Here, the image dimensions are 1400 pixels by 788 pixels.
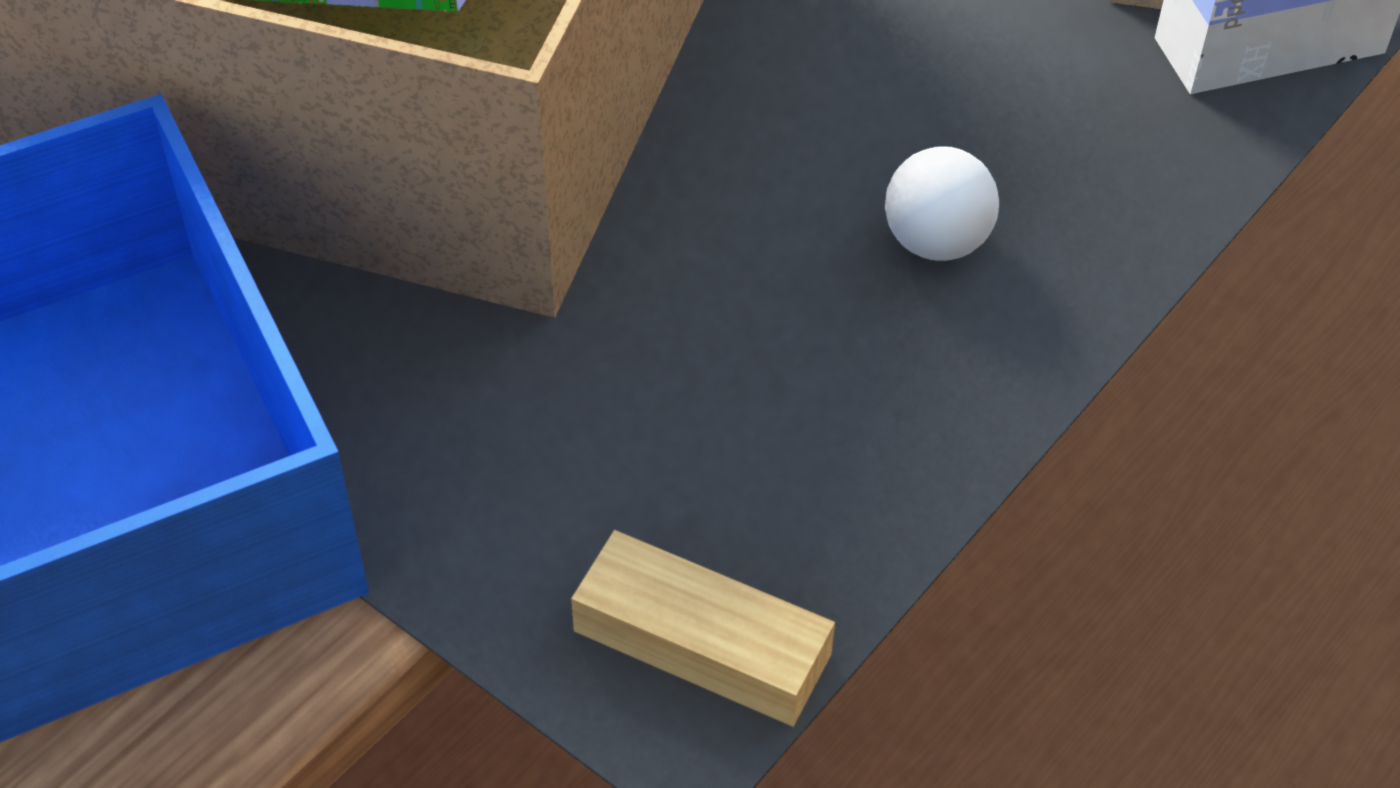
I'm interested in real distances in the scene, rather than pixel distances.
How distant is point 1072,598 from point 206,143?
84.9 centimetres

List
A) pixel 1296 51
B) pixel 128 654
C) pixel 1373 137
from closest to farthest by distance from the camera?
pixel 128 654, pixel 1296 51, pixel 1373 137

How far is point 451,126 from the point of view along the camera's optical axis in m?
0.709

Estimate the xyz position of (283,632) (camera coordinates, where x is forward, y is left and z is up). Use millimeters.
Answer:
(692, 139, -80)

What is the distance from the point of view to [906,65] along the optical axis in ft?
2.822

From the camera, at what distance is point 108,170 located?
2.423ft

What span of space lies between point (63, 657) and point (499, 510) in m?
0.155

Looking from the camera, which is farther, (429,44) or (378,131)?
(429,44)

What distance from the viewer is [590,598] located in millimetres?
674

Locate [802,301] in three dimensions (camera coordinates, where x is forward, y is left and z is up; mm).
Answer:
(780, -39, 35)

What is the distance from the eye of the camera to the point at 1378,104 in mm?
1750

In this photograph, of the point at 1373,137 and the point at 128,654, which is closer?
the point at 128,654

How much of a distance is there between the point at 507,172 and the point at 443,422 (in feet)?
0.309

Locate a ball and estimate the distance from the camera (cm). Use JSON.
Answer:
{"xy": [942, 203], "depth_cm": 76.1}

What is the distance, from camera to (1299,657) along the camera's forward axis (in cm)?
141.7

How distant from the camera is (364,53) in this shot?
69.4 cm

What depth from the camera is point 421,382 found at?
75.5 centimetres

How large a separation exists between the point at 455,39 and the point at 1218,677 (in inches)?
30.97
